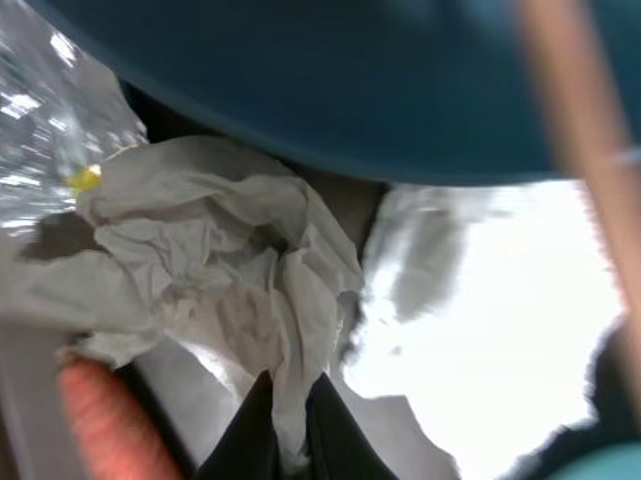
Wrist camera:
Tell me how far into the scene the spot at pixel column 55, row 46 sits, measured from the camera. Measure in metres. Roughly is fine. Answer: 0.09 metres
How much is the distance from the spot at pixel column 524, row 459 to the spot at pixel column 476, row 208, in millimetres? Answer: 93 millimetres
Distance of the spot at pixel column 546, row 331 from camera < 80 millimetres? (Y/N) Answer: N
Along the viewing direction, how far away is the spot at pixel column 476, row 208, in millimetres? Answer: 106 millimetres
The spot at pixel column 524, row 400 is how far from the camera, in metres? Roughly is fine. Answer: 0.13 metres
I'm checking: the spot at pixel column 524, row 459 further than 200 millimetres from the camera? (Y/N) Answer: N
